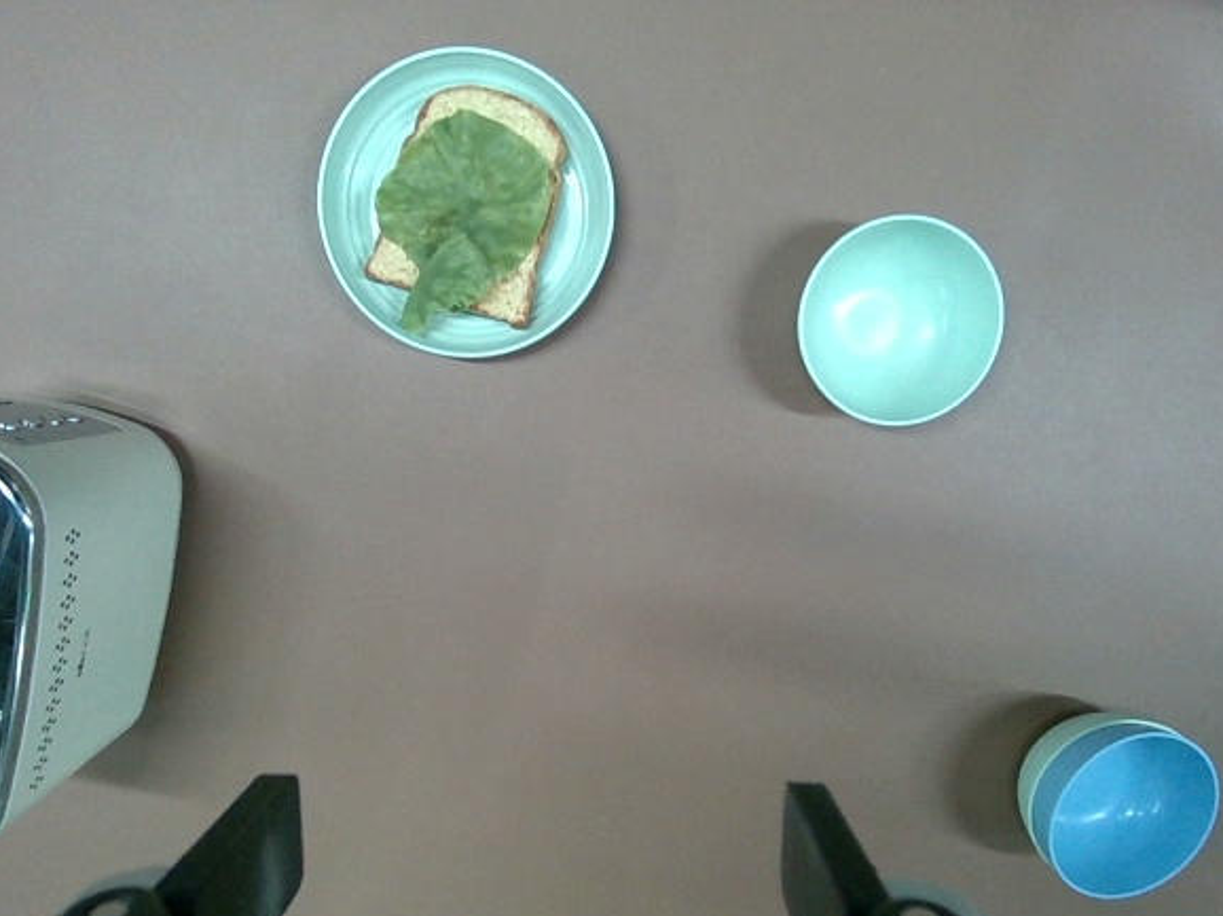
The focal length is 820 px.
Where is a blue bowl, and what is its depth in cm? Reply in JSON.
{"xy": [1126, 804], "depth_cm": 62.6}
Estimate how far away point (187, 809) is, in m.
0.654
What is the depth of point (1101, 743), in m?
0.571
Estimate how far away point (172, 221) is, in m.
0.572
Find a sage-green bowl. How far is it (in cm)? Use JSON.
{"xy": [1035, 775], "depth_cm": 60.0}
